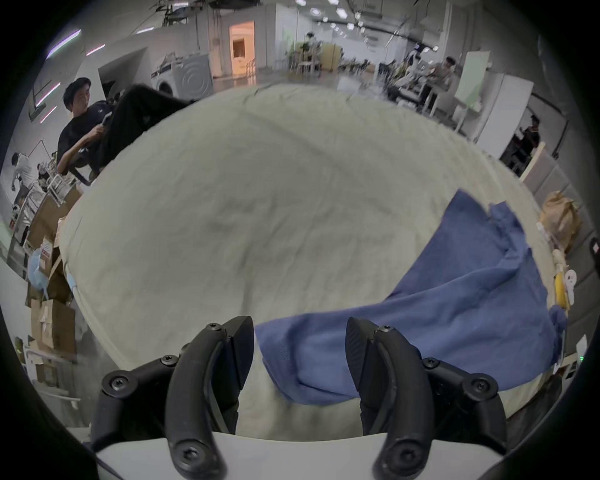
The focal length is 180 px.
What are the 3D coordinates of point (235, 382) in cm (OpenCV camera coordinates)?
(-3.4, 7.4, 7.0)

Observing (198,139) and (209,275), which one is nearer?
(209,275)

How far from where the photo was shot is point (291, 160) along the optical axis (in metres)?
0.26

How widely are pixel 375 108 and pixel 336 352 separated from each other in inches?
29.21

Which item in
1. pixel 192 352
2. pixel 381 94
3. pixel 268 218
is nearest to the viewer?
pixel 192 352

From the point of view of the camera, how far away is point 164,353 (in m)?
0.11

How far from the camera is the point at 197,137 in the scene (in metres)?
0.32

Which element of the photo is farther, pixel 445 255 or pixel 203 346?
pixel 445 255

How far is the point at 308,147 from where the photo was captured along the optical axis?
29.0 cm

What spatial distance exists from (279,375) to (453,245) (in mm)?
248

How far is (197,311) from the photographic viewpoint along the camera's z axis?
139mm

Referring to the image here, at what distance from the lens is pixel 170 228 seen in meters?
0.19

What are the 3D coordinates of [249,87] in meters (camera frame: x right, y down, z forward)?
(-0.259, -0.785, 0.661)

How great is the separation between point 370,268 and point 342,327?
0.214 feet

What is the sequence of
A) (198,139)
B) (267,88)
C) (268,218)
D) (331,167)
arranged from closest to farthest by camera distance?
(268,218) < (331,167) < (198,139) < (267,88)

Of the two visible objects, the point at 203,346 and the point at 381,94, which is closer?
the point at 203,346

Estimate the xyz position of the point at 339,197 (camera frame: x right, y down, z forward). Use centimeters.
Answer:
(5.1, -5.6, 22.2)

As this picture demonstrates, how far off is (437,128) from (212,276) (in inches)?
36.38

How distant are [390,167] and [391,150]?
0.08m

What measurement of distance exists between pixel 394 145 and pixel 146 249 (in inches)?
19.30

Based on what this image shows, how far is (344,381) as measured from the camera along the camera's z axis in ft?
0.36

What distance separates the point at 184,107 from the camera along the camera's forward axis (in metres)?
0.55

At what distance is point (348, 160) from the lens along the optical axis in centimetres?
27.3
